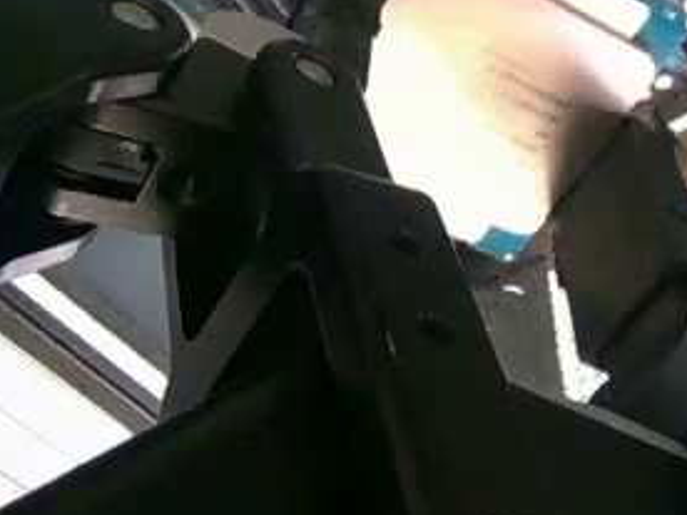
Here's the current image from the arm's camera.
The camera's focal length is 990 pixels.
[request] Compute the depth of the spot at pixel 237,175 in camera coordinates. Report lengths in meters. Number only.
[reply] 0.108
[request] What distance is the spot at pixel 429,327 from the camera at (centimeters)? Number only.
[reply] 8.1
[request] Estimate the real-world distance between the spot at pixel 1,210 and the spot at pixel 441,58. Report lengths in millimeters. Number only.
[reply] 65
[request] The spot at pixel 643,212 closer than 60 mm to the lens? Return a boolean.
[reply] False
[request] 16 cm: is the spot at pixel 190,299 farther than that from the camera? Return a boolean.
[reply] False
